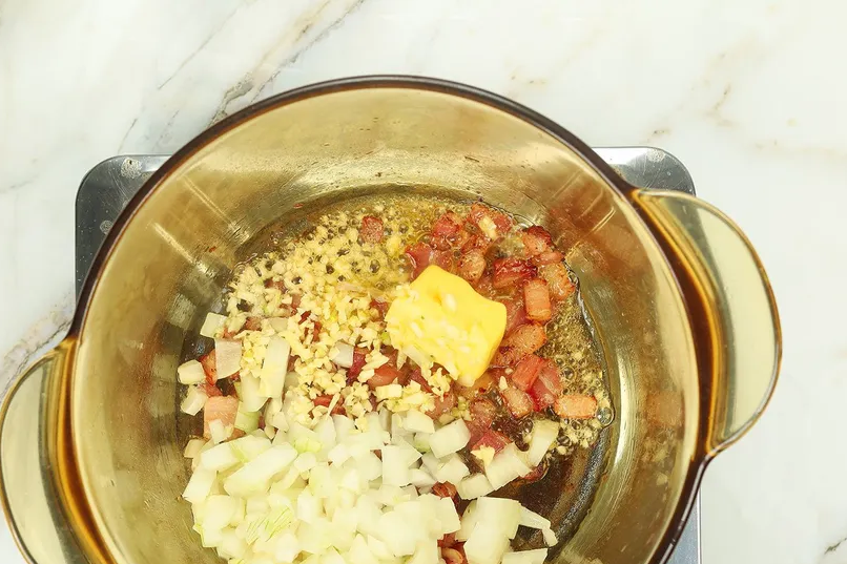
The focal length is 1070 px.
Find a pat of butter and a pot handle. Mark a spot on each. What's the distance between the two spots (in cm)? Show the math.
Pat of butter: at (447, 325), depth ≈ 46.1 cm
Pot handle: at (43, 483), depth ≈ 39.7 cm
Offset in the image plane ≈ 16.5 cm
Depth offset = 46.1 − 39.7 = 6.4 cm
Distance = √(offset in the image plane² + depth offset²) = √(16.5² + 6.4²) = 17.7 cm
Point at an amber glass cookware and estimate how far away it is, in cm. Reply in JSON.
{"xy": [183, 265], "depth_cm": 46.6}
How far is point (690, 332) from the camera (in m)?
0.41
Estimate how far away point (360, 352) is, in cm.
48.7
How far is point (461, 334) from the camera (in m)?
0.46
